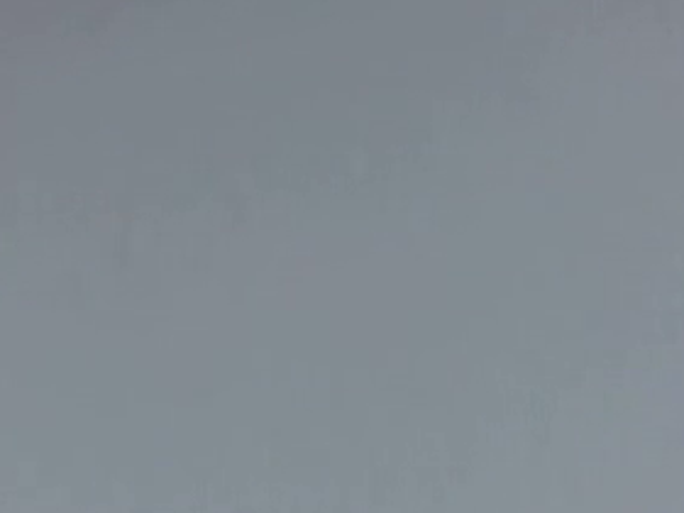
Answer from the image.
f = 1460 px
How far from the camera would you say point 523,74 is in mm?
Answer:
roughly 826 mm
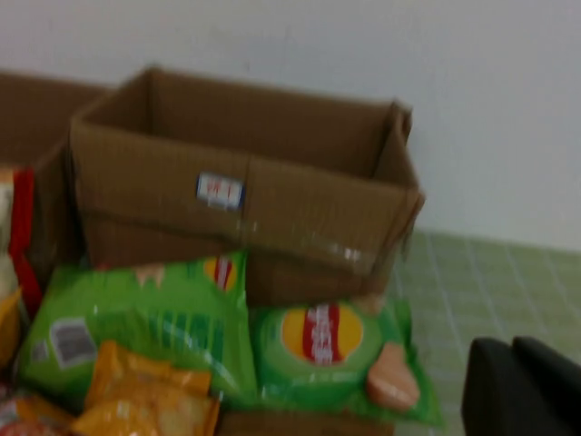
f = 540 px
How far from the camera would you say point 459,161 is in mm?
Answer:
roughly 653 mm
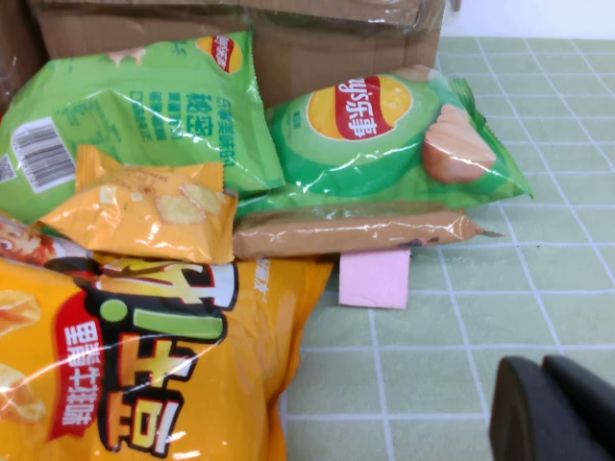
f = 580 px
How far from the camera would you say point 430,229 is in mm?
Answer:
roughly 278 mm
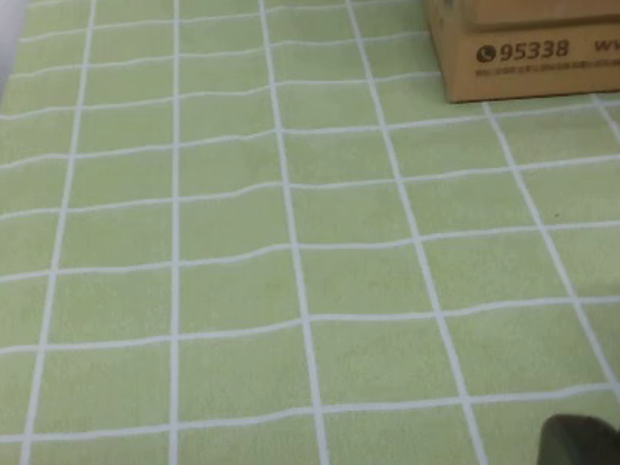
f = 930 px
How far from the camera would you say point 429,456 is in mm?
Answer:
roughly 300 mm
